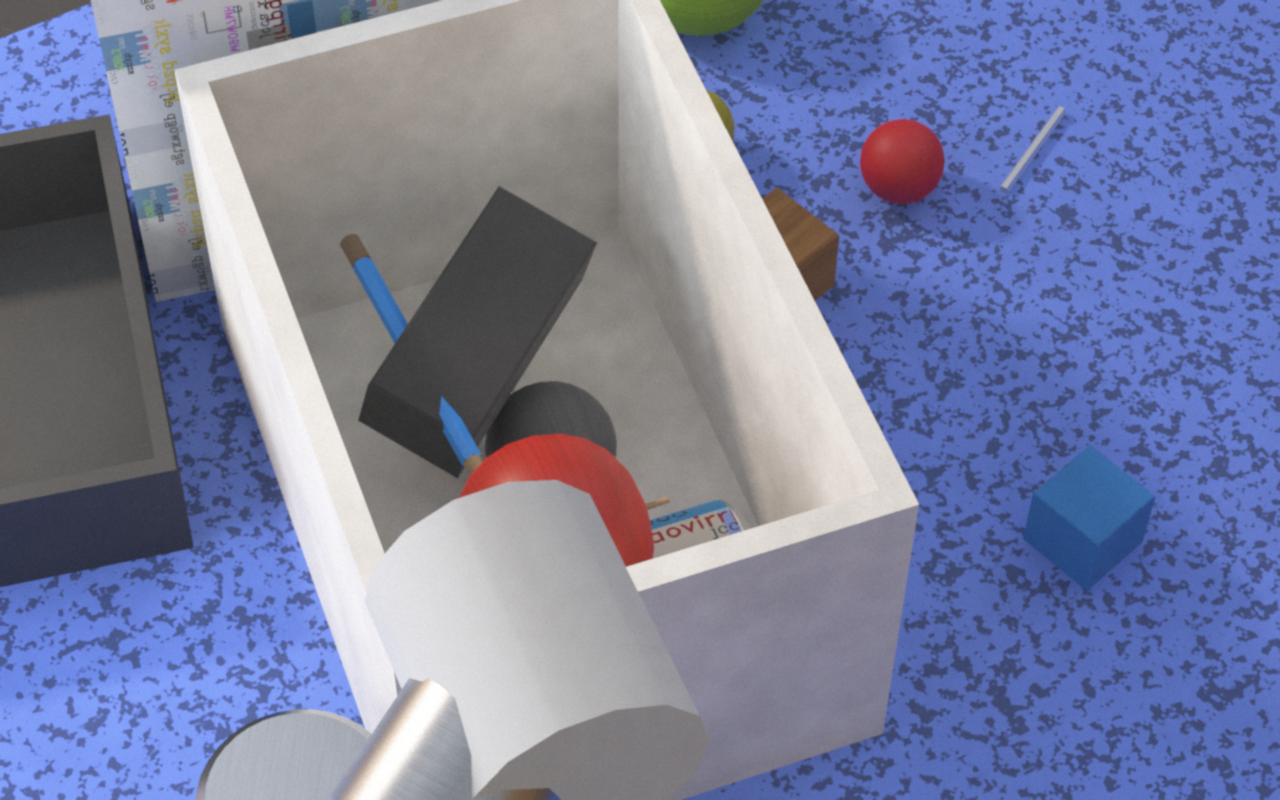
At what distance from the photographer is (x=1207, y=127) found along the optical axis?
134.8cm

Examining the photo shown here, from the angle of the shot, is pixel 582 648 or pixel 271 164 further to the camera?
pixel 271 164

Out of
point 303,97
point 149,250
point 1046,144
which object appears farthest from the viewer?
point 1046,144

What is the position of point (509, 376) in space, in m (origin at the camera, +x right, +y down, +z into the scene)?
(-0.054, -0.010, 1.151)

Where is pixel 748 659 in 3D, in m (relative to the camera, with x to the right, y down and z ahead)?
(0.041, 0.099, 1.058)

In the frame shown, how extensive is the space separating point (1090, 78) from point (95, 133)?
48.1cm

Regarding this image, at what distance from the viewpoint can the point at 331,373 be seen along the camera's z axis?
125.3cm

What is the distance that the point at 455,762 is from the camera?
692mm

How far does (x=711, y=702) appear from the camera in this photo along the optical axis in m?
1.075

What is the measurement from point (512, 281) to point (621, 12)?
0.408ft

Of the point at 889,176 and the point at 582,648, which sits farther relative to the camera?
the point at 889,176

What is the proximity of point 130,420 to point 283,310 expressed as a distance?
201mm

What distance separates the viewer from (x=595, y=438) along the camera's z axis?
1.176 meters

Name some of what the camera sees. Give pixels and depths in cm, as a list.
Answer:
- ball (902, 161): 128.7 cm

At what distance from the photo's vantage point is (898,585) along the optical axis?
1.055 metres

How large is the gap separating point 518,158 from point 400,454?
14.2cm

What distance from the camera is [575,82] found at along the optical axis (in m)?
1.212

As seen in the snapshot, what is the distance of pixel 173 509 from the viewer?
1.175 meters
